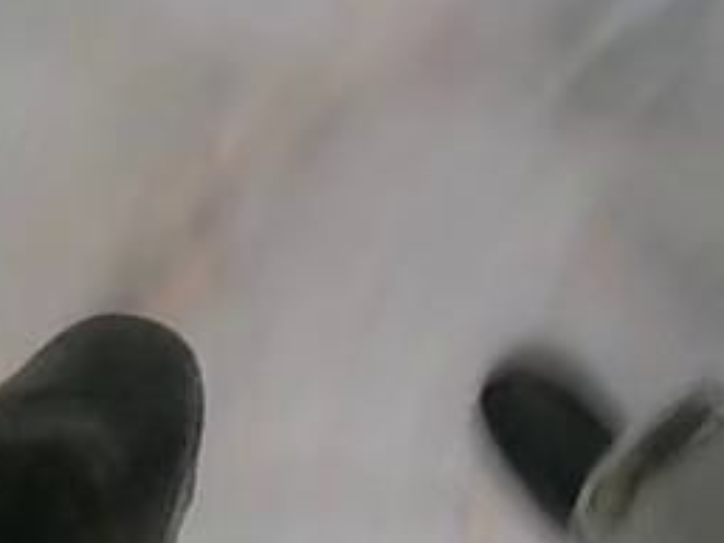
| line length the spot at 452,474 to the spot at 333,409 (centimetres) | 7 |
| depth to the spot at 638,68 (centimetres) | 59 |
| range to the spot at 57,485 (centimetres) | 7 |
